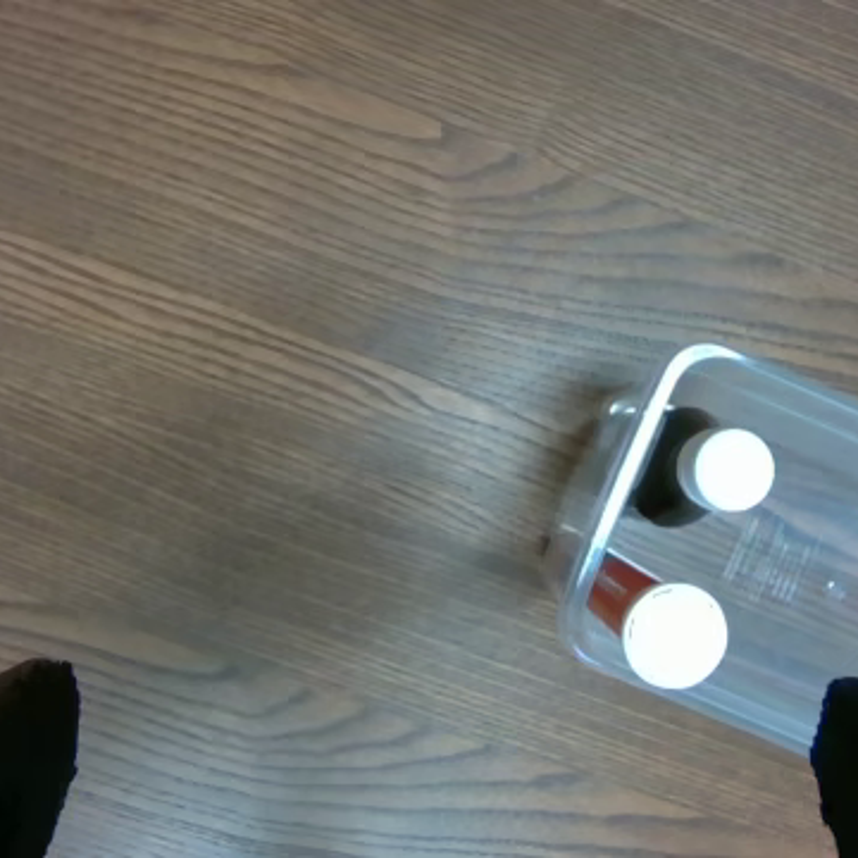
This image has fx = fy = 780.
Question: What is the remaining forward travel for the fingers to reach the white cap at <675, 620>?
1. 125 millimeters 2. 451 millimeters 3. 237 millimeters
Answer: 1

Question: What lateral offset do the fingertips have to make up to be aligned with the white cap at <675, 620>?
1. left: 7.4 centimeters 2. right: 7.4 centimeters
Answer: 2

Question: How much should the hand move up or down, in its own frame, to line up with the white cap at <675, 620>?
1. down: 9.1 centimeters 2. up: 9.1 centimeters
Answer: 1

